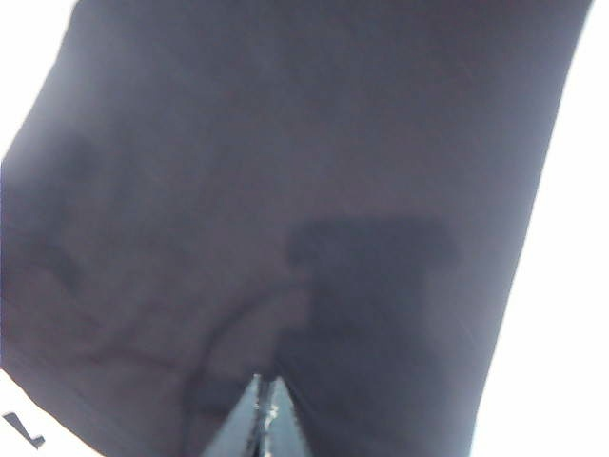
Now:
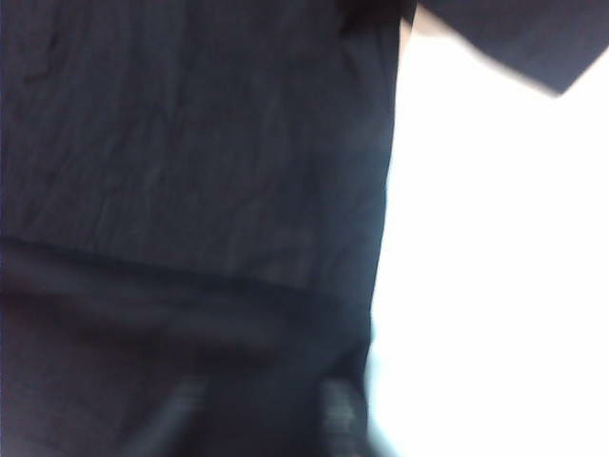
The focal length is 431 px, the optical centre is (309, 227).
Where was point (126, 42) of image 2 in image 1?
out of view
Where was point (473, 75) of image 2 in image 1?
out of view
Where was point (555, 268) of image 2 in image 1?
out of view
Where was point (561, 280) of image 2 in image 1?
out of view
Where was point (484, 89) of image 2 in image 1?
out of view
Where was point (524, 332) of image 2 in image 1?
out of view
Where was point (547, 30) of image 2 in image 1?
out of view
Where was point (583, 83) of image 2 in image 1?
out of view
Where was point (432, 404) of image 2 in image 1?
out of view
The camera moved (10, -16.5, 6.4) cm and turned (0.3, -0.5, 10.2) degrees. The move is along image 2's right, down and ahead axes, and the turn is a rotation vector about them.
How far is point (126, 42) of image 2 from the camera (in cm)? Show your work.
Match in image 1: out of view, so can't triangulate
Depth ≈ 23.5 cm
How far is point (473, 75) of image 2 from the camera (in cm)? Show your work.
Match in image 1: out of view, so can't triangulate
Depth ≈ 13.8 cm
